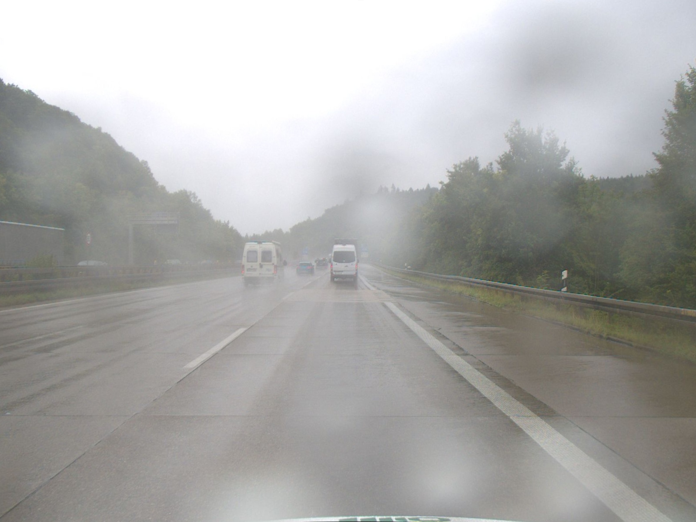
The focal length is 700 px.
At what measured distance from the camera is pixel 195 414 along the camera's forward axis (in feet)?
22.4

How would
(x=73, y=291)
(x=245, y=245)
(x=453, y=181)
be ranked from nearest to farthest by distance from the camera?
(x=73, y=291), (x=245, y=245), (x=453, y=181)

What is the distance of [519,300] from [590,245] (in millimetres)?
27026

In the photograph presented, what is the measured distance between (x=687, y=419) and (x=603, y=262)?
43.4m

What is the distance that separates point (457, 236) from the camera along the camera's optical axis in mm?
59090

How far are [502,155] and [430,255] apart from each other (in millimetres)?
35265

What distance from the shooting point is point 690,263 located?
61.6ft

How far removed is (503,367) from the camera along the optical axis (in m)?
9.80

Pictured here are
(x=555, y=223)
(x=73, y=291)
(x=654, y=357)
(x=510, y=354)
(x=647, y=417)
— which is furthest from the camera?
(x=555, y=223)

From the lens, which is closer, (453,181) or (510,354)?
(510,354)

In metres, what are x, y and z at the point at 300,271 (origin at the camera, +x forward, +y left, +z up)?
(72.94, 4.89, -1.04)

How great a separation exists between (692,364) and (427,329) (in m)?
6.02

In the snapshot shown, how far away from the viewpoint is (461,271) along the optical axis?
5544 cm

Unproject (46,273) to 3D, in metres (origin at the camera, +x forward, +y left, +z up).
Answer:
(27.23, 11.62, -0.45)

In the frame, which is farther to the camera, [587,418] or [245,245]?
[245,245]

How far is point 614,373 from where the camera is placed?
958 cm

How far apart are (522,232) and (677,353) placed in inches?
1184

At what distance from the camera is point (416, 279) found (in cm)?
5201

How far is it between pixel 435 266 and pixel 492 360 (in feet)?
200

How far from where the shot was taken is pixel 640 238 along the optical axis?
23.8 meters

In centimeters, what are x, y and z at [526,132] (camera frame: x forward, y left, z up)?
(4334, -1103, 756)

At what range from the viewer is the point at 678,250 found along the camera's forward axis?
19.4 metres

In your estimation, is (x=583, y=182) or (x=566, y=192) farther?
(x=566, y=192)
